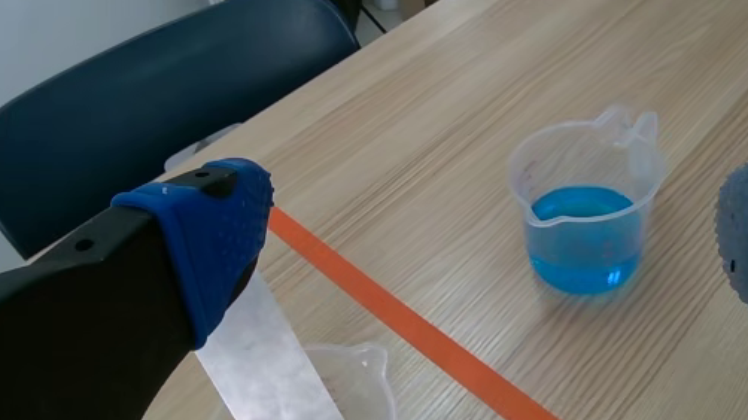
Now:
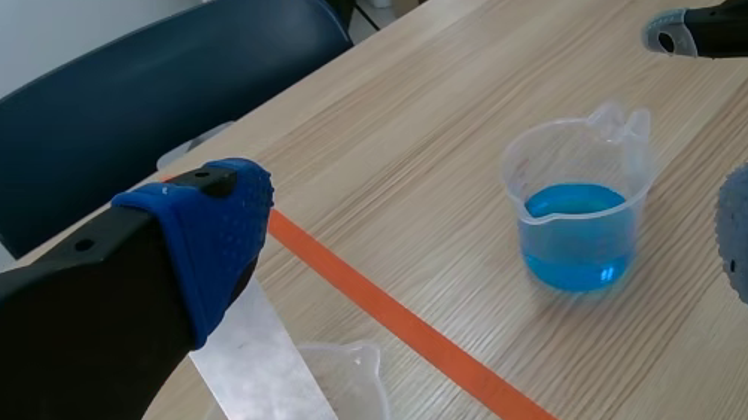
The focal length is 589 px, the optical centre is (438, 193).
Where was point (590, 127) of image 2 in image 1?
[597, 130]
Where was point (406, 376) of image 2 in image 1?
[412, 377]
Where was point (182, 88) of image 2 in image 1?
[190, 90]
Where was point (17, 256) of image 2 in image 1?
[26, 259]
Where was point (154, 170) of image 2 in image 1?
[161, 172]
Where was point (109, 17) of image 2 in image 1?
[117, 19]
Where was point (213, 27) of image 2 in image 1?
[221, 29]
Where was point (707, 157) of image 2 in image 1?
[714, 160]
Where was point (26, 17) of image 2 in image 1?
[35, 19]
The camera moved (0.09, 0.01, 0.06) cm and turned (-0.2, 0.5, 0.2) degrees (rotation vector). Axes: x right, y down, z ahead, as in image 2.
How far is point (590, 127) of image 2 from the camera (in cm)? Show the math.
In image 1: (597, 130)
Lens distortion: small
Without the rotation = (597, 130) rotated by (0.2, -0.5, -0.2) degrees = (591, 128)
Disparity in x = 591 - 590 = 1 px, too small to triangulate
Estimated depth ≈ 38.3 cm
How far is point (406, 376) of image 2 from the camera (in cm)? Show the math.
In image 1: (412, 377)
Lens distortion: small
Without the rotation = (412, 377) rotated by (0.2, -0.5, -0.2) degrees = (408, 375)
Disparity in x = 408 - 406 = 2 px, too small to triangulate
Estimated depth ≈ 36.5 cm
